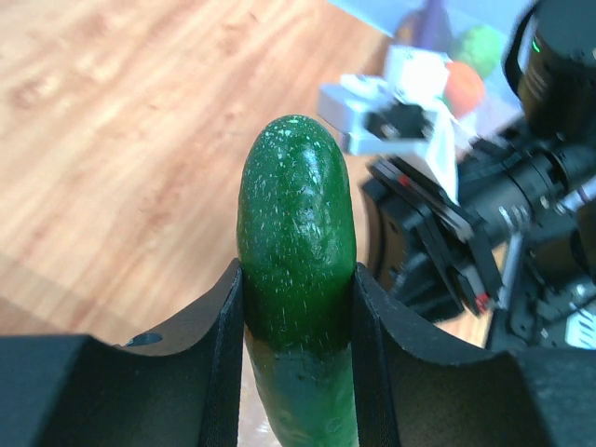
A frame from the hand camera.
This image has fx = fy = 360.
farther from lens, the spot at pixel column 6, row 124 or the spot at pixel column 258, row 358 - the spot at pixel column 6, row 124
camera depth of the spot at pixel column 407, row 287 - 0.212 m
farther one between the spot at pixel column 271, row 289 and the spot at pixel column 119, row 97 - the spot at pixel column 119, row 97
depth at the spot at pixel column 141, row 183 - 0.368 m
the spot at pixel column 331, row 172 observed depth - 0.122 m
